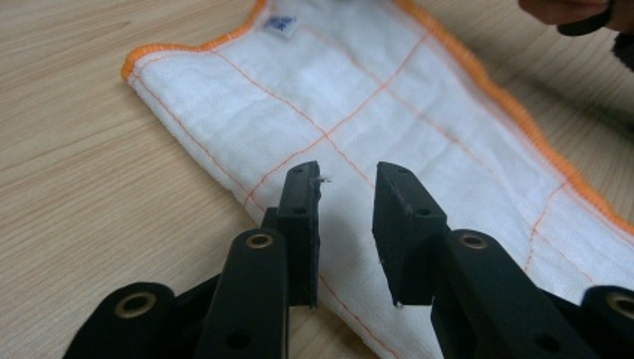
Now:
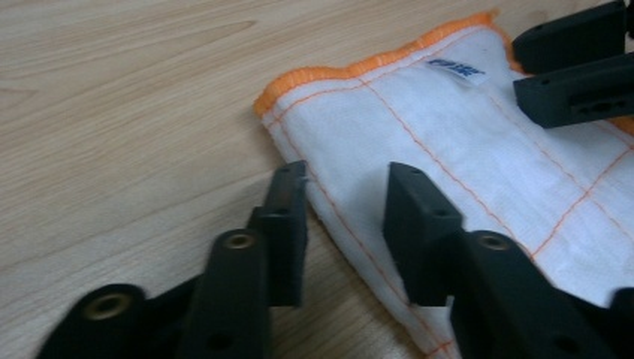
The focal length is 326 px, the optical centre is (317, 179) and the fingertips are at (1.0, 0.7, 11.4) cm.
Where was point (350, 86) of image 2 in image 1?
[201, 54]
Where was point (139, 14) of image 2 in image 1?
[29, 25]
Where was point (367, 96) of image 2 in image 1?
[220, 64]
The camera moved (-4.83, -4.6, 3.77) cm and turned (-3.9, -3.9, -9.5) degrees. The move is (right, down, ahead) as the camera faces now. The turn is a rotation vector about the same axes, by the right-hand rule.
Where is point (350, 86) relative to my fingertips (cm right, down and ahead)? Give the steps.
In image 1: (201, 54)
Lens distortion: small
Without the rotation = (201, 54) rotated by (3.9, 3.9, 9.5) degrees = (246, 15)
Shift in x = 246 − 350 = -104 px
Pixels from centre = 246 − 317 = -71 px
Depth = (focal length × move right − pixels from centre × move ahead) ÷ shift = (326 × (-4.83) − (-71) × 3.77) ÷ (-104) = (-1574.58 − (-267.67)) ÷ (-104) = -1306.91 ÷ (-104) = 12.6 cm
Right of the camera = (x − centre x) × depth ÷ focal length = (350 − 317) × 12.6 ÷ 326 = 1.3 cm
Down from the camera = (y − centre y) × depth ÷ focal length = (86 − 179) × 12.6 ÷ 326 = -3.6 cm
Offset = (right, down, depth) − fingertips = (1.3, -3.6, 12.6) − (1.0, 0.7, 11.4) = (0.3, -4.3, 1.2) cm
If I closed now, would that point be between the fingertips? no
